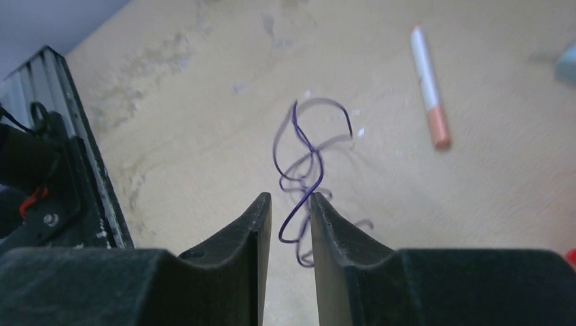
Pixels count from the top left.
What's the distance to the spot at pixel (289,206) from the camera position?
24.9 centimetres, roughly.
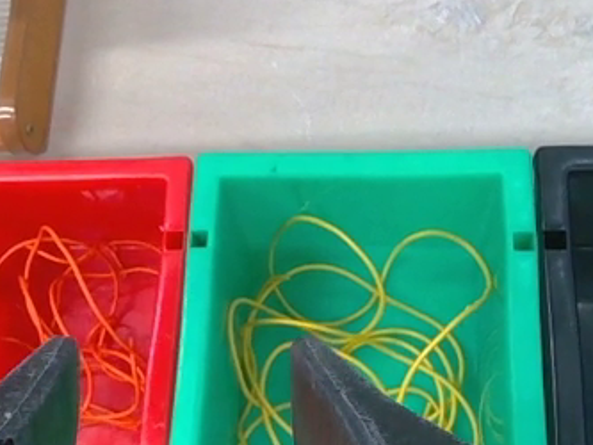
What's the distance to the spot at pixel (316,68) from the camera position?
39.6 centimetres, roughly.
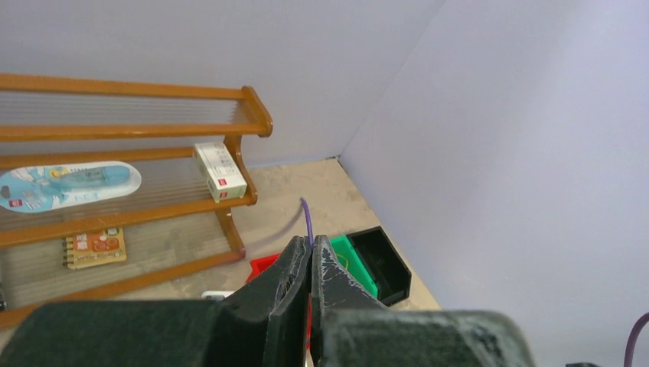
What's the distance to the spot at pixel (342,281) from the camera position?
8.9 centimetres, roughly.
